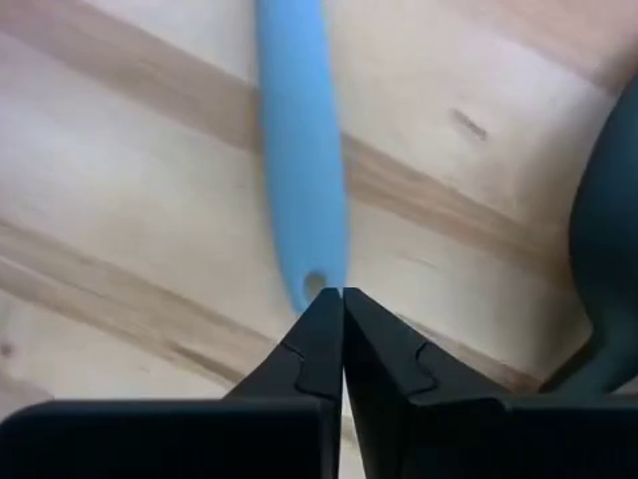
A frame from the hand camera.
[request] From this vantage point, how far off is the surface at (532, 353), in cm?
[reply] 14.8 centimeters
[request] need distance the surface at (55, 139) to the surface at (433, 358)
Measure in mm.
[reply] 132 millimeters
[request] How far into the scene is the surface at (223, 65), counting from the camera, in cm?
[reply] 12.8 centimeters
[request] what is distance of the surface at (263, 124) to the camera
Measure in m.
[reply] 0.128 meters
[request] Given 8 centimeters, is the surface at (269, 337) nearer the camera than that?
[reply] No
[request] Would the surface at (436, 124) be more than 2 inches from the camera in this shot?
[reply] Yes
